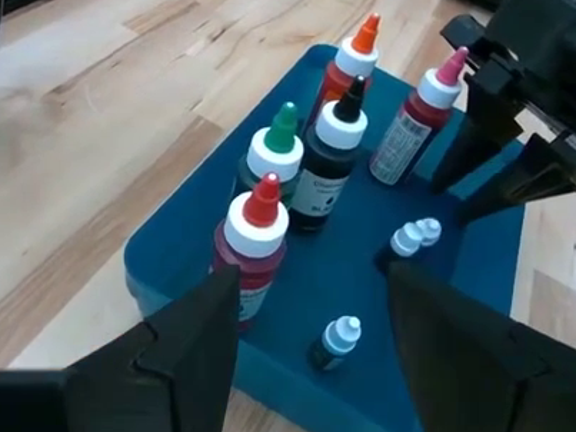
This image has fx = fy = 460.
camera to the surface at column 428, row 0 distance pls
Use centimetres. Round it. 63 cm.
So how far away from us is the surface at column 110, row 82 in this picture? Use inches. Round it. 15 in.
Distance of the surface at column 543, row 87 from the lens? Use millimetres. 263 mm.
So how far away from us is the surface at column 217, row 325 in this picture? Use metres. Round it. 0.08 m.
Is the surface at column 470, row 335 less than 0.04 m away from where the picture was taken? No.
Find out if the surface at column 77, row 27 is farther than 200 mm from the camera Yes.
